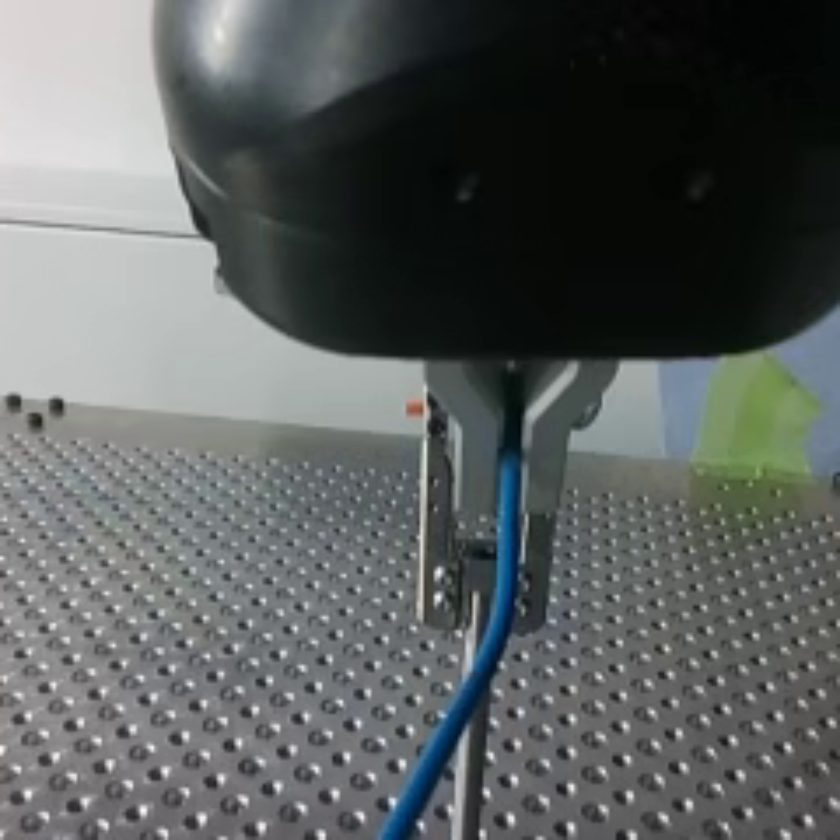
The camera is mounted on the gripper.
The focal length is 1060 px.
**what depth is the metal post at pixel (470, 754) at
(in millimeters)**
283 mm from the camera.

